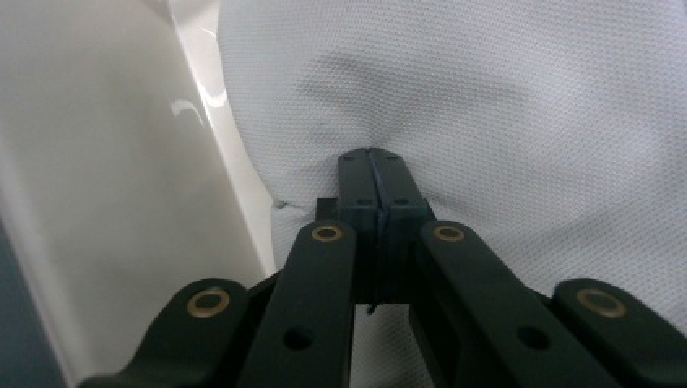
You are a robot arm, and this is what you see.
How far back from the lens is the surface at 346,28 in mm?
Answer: The surface at 346,28 has a depth from the camera of 121 mm.
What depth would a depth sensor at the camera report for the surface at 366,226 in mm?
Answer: Looking through the camera, the surface at 366,226 is about 86 mm away.
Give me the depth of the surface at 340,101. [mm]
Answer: Along the camera's viewing axis, the surface at 340,101 is 119 mm out.
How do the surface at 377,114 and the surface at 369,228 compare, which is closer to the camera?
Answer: Between the surface at 377,114 and the surface at 369,228, the one more in the foreground is the surface at 369,228.
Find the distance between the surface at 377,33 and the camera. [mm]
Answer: The z-distance from the camera to the surface at 377,33 is 119 mm.
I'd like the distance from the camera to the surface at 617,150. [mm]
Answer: The camera sees the surface at 617,150 at a depth of 116 mm.
